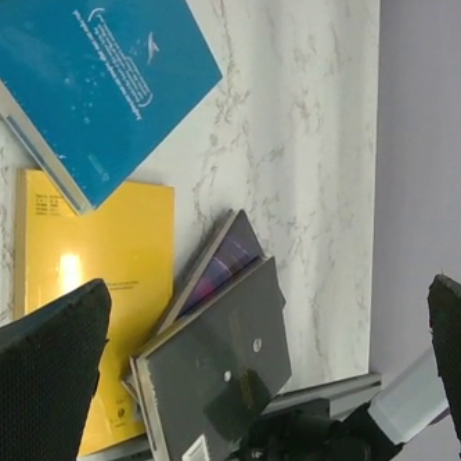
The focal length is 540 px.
[request] Based on the image, should the gripper go left or right to retreat from the dark green book located at column 209, row 373?
A: right
B: left
[reply] A
[request] Left or right: in which direction does the yellow book located at column 119, row 244 need to move to be horizontally centred, with the camera kept still?
A: left
B: right
[reply] B
[request] To be placed on the dark green book located at column 209, row 373, does the yellow book located at column 119, row 244 have to go down or up in the frame?
A: up
B: down
[reply] B
